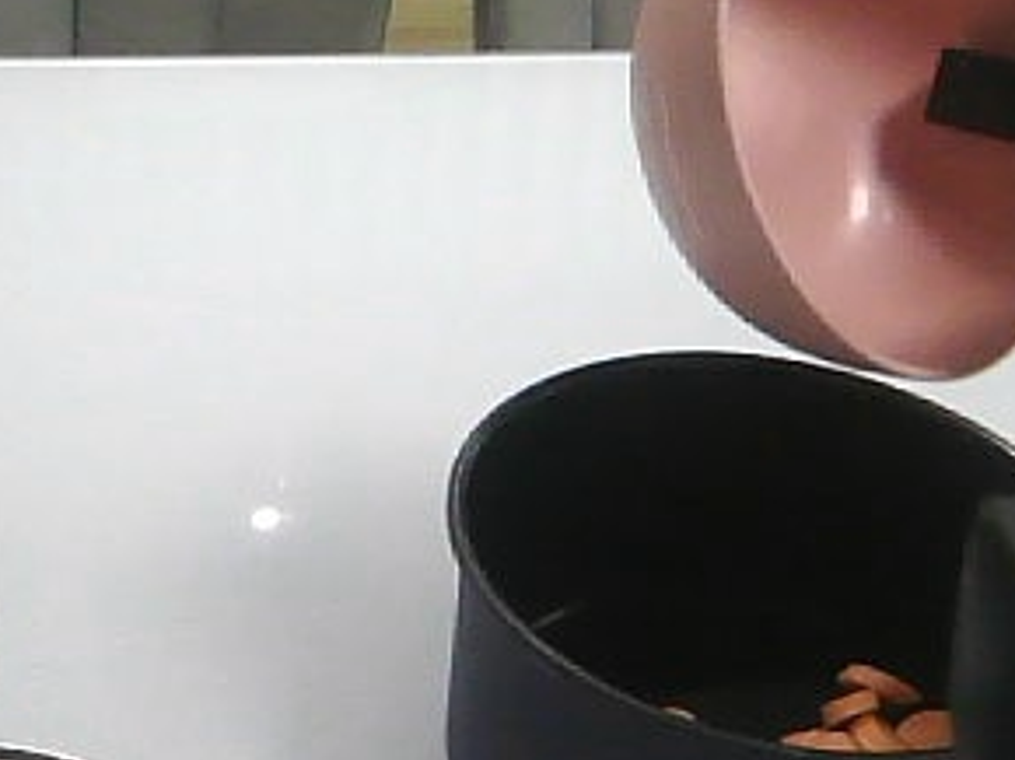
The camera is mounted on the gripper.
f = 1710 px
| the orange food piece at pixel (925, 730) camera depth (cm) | 47.9 |
